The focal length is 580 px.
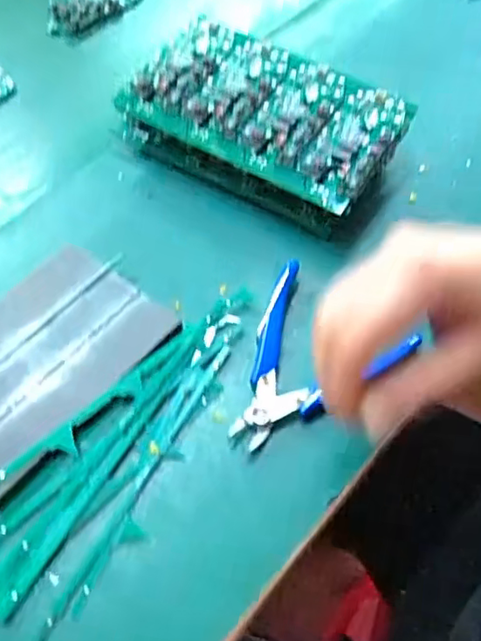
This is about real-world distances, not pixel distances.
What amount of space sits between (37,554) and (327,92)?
364 millimetres

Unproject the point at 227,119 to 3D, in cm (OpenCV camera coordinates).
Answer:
(-0.6, -13.6, 42.9)

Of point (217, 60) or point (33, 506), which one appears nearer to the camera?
point (33, 506)

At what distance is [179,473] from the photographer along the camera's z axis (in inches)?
12.96

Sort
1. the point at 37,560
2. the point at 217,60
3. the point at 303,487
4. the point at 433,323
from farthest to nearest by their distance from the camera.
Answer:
the point at 217,60
the point at 303,487
the point at 37,560
the point at 433,323

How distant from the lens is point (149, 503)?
0.320m

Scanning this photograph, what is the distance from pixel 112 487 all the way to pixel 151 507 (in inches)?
0.95

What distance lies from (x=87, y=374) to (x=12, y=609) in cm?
13.3

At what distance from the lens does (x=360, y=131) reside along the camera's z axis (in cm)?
42.1

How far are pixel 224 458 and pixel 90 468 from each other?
0.075 meters

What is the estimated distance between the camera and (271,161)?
0.408 metres

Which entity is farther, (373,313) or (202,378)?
(202,378)

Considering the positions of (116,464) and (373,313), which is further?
(116,464)

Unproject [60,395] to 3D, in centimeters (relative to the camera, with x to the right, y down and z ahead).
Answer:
(-10.4, 4.8, 35.0)

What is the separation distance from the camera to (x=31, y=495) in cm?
31.9

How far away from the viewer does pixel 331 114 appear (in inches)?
16.90

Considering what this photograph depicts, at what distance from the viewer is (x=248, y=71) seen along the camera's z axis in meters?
0.457

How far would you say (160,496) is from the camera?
32.2 centimetres

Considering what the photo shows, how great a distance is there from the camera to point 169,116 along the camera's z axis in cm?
44.1

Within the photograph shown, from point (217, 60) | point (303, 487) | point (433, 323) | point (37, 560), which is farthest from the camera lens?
point (217, 60)

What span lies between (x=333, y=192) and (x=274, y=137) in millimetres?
58

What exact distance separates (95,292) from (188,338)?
2.80 inches

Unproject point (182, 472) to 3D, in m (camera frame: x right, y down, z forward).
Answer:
(-0.032, 0.090, 0.330)
